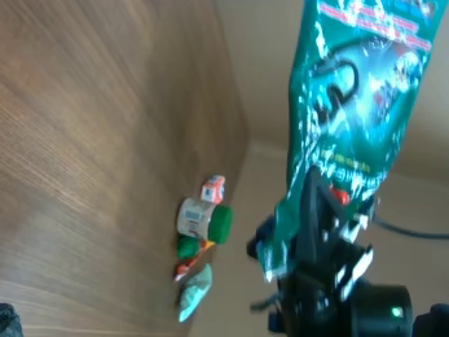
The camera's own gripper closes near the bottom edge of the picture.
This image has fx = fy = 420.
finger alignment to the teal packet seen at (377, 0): 11.7 cm right, then 5.3 cm up
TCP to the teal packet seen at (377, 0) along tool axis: 27.6 cm
